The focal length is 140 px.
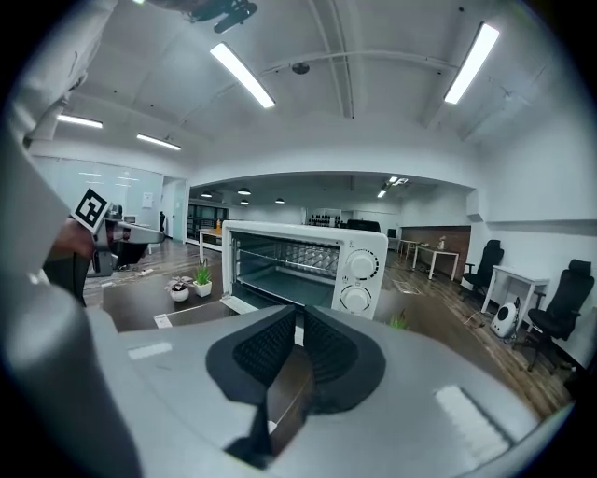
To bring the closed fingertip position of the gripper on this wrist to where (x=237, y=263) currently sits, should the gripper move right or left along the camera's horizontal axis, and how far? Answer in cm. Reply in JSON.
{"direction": "left", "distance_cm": 19.0}

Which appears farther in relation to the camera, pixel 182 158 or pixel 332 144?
pixel 182 158

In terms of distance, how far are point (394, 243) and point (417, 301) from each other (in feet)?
15.864

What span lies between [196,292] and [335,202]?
431.5 cm

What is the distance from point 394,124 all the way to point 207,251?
17.824 ft

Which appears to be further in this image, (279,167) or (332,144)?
(279,167)

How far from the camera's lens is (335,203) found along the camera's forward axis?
4.267 m

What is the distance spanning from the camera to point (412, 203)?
11.931 feet

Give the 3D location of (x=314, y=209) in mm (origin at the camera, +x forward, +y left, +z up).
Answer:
(4400, -474, 860)

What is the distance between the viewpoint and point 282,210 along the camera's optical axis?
174.49 inches

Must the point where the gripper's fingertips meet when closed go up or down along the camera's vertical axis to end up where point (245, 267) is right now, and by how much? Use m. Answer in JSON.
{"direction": "down", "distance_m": 0.050}

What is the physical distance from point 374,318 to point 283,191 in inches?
176.26

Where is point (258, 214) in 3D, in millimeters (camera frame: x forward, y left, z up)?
(4693, 1408, 770)

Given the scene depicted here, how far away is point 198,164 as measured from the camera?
3883 mm

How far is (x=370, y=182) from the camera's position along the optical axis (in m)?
3.920

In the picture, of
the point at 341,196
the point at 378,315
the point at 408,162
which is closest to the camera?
the point at 378,315

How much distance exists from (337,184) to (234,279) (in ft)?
14.369

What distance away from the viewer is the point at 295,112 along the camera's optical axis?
2.435m

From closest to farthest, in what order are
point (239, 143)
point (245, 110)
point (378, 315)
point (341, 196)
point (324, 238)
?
point (324, 238), point (378, 315), point (245, 110), point (239, 143), point (341, 196)

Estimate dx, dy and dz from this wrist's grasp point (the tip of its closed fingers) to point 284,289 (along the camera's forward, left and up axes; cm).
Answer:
(30.2, 3.8, -10.8)

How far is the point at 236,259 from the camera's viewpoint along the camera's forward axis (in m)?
0.414

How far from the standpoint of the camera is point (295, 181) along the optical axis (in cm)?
437.1

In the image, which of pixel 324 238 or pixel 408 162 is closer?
pixel 324 238

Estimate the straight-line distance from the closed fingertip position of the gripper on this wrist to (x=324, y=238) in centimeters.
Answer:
16.4

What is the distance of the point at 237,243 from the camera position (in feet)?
1.357

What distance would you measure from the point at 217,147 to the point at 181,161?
1.577 meters

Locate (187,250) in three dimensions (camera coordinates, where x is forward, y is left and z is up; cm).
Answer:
(348.1, 327.5, -41.0)
